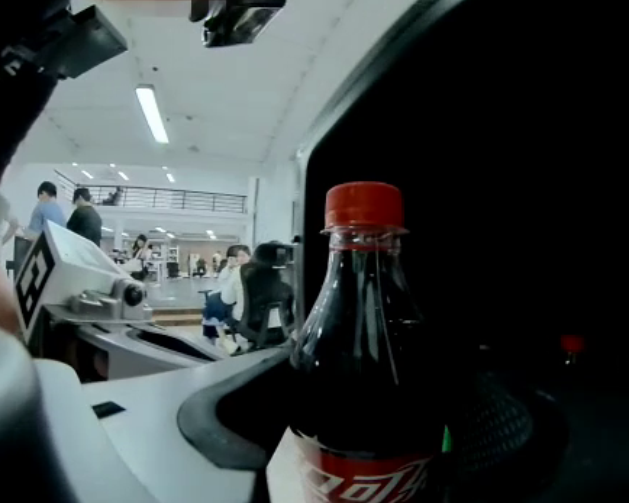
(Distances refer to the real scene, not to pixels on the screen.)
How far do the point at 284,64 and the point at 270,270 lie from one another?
78.12 inches

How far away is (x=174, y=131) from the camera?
2866 mm

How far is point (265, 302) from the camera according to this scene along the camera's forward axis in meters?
1.681

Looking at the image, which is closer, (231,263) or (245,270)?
(245,270)

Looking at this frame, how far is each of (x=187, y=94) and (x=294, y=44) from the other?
1.453 meters

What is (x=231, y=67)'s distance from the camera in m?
1.839

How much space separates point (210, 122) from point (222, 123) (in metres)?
0.161

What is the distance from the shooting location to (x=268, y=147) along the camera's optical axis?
347.1cm

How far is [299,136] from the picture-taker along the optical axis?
2.702 meters

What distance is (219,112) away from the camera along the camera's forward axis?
2561 mm

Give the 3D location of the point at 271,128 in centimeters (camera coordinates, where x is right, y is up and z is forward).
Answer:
(-67.3, 174.5, 294.8)

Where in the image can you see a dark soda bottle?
[364,423]

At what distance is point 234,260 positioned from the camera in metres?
2.565

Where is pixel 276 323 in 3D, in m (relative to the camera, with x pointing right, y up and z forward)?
(-0.315, -0.571, 1.739)

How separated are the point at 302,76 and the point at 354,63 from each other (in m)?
0.760

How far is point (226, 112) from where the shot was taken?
2566 millimetres

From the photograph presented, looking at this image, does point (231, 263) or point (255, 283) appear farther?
point (231, 263)
